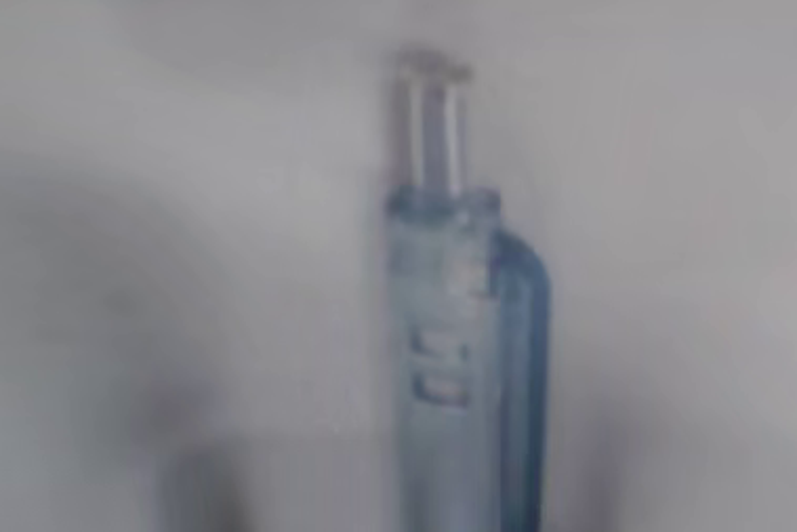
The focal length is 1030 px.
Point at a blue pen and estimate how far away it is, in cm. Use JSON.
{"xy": [467, 282], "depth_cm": 9.3}
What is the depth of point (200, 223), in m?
0.10
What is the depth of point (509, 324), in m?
0.10
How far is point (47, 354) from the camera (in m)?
0.10
